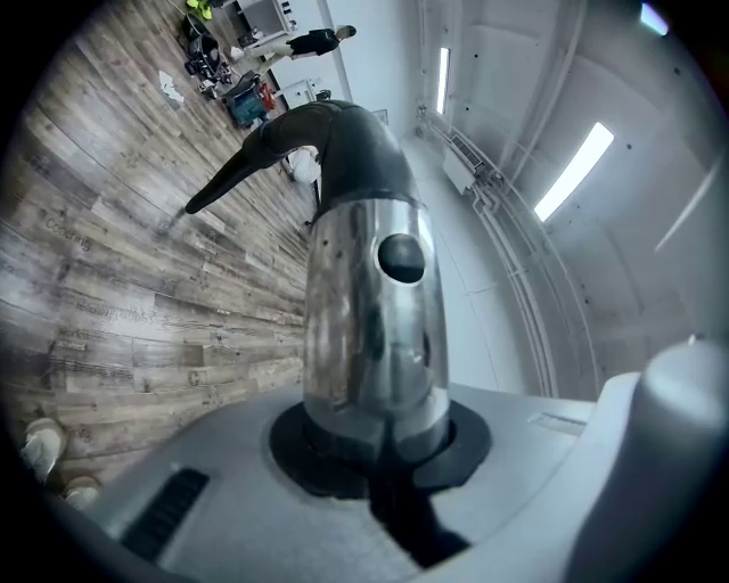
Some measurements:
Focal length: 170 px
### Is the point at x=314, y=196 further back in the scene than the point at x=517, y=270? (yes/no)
Yes.

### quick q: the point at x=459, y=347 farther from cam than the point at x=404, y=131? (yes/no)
No.

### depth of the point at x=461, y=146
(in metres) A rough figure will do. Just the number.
2.3

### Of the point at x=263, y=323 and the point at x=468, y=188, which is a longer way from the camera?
point at x=468, y=188

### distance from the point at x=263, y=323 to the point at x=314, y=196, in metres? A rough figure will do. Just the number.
3.4

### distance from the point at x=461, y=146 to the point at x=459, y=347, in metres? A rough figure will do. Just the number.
3.4

